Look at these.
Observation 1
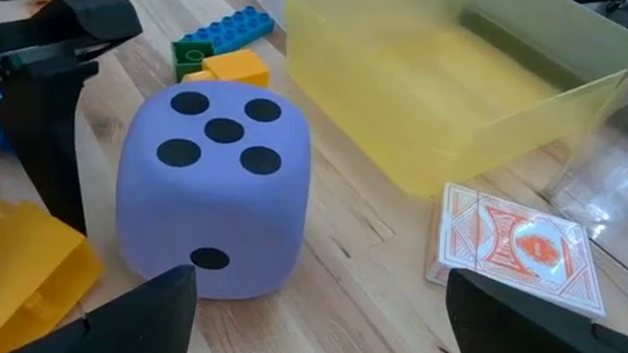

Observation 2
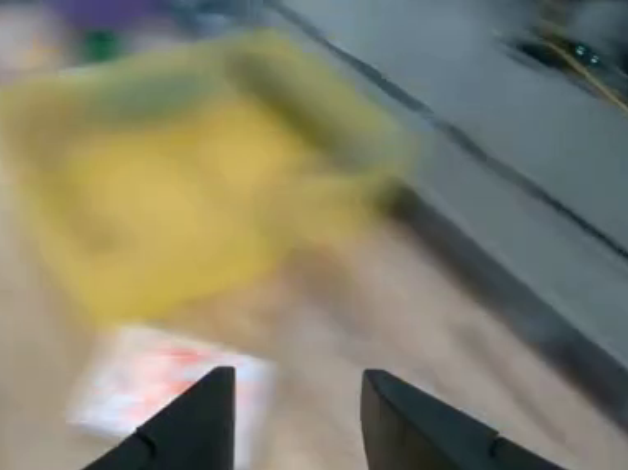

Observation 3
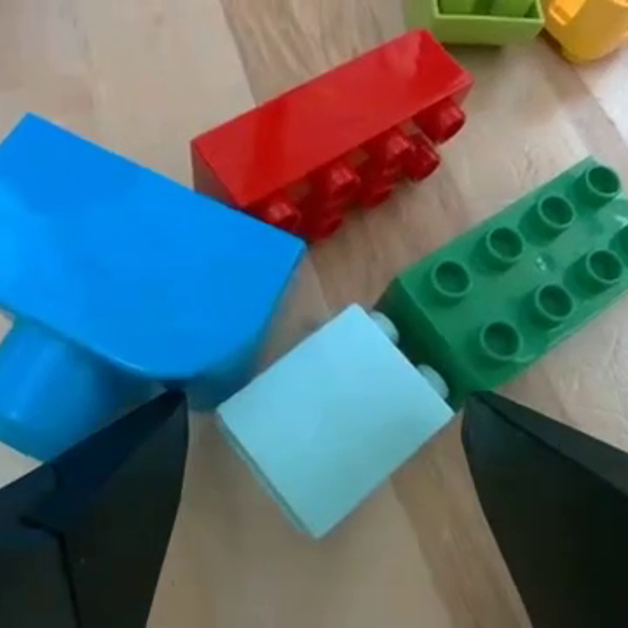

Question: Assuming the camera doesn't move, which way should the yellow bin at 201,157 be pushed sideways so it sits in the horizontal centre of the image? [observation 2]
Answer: right

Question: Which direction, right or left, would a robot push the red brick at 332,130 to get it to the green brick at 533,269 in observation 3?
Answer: right

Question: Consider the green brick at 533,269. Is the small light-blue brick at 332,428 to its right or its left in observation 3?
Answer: left

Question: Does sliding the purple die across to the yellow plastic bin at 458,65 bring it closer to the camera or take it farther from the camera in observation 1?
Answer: farther

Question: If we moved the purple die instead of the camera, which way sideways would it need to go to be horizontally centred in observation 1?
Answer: right

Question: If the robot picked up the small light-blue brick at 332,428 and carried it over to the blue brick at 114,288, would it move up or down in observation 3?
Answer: up

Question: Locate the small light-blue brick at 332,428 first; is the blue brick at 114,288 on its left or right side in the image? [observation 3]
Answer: left

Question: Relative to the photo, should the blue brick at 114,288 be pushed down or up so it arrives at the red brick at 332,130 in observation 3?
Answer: up

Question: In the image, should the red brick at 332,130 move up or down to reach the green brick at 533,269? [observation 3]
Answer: down

